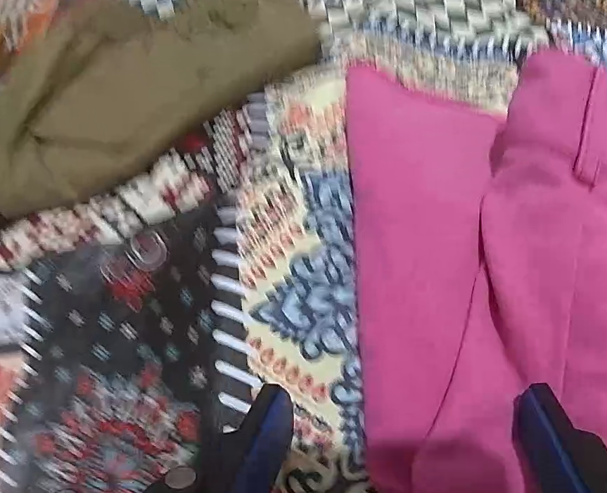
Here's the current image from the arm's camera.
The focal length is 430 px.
[request] What's the z-distance of the surface at (344, 290) from the camera?
[reply] That's 14.1 centimeters.
[request] What's the z-distance of the surface at (362, 280) from the camera?
[reply] That's 13.7 centimeters.
[request] What's the z-distance of the surface at (122, 126) from the camera?
[reply] That's 23.0 centimeters.
